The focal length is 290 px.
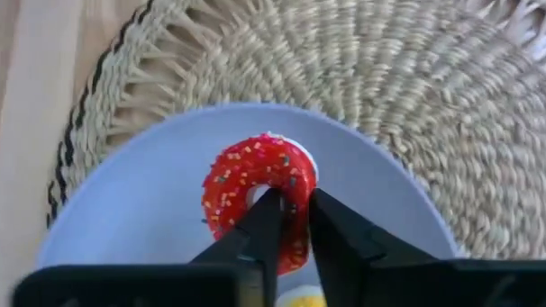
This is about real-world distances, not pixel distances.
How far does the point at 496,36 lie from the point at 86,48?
0.895ft

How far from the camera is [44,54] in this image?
197 millimetres

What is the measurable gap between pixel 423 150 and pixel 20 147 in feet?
0.808

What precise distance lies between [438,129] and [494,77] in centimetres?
5.2

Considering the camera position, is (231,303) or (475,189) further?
(475,189)

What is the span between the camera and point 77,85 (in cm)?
19.0

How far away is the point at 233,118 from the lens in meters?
0.151

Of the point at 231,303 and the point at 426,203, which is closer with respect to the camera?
the point at 231,303

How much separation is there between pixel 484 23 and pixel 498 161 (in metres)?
0.093

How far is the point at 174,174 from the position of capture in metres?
0.157

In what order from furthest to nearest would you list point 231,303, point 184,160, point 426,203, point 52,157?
point 52,157 → point 184,160 → point 426,203 → point 231,303

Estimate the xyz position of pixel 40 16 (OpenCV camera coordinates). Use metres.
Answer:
(-0.165, -0.097, 0.205)

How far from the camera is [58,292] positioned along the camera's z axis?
3.4 centimetres

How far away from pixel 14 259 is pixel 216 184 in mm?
148

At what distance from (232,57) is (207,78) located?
0.022 meters

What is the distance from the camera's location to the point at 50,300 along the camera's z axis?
35 millimetres

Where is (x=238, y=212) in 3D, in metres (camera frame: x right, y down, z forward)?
(-0.012, 0.021, 0.103)

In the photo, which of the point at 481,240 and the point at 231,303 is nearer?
the point at 231,303

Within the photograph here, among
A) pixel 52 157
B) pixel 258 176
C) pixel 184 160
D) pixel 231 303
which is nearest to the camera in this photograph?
pixel 231 303

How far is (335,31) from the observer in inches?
7.49

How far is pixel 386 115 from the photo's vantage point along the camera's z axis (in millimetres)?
175

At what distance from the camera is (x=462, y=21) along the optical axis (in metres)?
0.192

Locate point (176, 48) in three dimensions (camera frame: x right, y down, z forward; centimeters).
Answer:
(-6.4, -6.9, 19.1)
